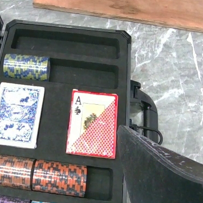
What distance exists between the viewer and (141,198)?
0.111m

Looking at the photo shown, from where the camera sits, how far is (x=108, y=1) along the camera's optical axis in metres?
0.470

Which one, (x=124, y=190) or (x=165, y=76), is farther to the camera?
(x=165, y=76)

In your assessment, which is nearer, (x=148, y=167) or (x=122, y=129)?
(x=148, y=167)

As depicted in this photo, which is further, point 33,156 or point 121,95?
point 121,95

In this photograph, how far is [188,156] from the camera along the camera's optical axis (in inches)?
15.61

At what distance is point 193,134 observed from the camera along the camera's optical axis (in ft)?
1.349

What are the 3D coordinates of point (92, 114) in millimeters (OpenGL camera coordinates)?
(-14, -18, -329)

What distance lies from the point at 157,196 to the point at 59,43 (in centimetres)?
34.5

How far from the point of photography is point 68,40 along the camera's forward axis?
40.0 centimetres

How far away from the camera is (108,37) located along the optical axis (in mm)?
394

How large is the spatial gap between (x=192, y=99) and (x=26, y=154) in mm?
296

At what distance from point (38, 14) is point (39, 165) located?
0.997ft

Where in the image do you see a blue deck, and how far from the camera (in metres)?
(16, 114), 0.314 metres

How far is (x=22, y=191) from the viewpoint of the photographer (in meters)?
0.285

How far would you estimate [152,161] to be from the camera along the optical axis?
0.100m

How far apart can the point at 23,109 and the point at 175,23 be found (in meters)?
0.333

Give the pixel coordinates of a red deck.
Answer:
[92, 124]

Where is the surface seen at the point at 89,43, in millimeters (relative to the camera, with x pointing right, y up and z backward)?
(-21, 100, -404)
